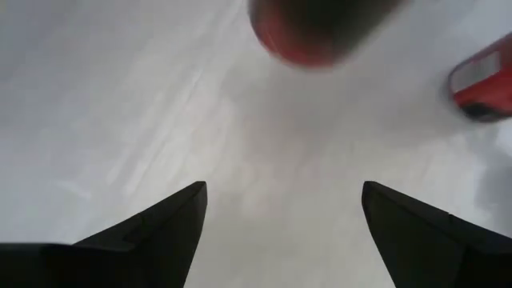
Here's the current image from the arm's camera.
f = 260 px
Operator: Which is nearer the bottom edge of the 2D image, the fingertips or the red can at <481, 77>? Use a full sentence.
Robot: The fingertips are nearer the bottom of the 2D image than the red can at <481, 77>.
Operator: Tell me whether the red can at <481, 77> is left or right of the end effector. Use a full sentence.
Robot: For alignment with the red can at <481, 77>, the direction of travel is right.
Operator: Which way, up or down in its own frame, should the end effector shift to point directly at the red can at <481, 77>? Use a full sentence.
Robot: For pointing at the red can at <481, 77>, the required vertical shift in the gripper's frame is up.
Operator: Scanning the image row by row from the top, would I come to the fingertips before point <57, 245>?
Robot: Yes.
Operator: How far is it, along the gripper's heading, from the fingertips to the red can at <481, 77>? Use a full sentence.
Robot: The approach-axis offset between the TCP and the red can at <481, 77> is 12.2 cm.
